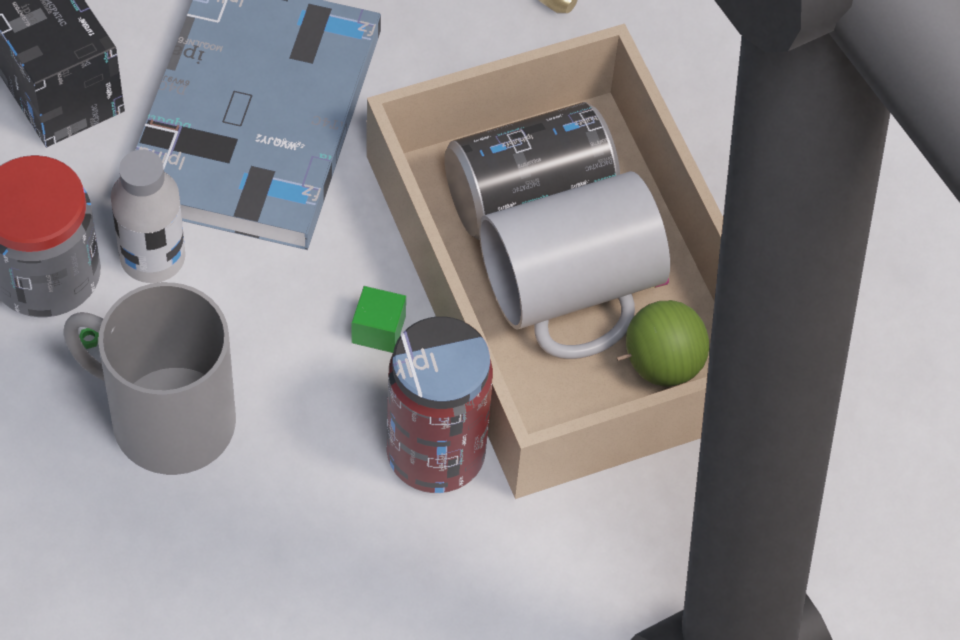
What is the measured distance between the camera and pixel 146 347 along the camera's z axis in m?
1.773

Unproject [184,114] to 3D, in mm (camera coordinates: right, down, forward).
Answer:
(-216, -150, 1894)

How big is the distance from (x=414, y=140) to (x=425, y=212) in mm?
117

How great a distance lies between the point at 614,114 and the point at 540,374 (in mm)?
232

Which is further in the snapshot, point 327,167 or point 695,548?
point 327,167

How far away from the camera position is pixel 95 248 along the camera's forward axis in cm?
180.9

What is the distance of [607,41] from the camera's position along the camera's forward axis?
1.884 meters

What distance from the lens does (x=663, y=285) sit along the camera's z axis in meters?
1.855

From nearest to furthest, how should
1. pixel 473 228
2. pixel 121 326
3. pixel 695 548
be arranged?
pixel 695 548 → pixel 121 326 → pixel 473 228

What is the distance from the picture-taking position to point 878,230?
6.215ft

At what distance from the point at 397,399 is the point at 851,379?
1.150ft

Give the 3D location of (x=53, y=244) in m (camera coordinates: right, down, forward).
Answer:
(-0.289, -0.051, 1.752)

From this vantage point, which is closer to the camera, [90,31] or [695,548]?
[695,548]

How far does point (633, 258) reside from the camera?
177.4 centimetres

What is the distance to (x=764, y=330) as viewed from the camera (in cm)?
126.6

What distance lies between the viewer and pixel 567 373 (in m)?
1.819

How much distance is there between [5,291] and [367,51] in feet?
1.085

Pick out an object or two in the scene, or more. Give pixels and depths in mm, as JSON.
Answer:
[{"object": "mug", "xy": [575, 257], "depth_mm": 1762}, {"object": "can", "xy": [528, 161], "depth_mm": 1823}]
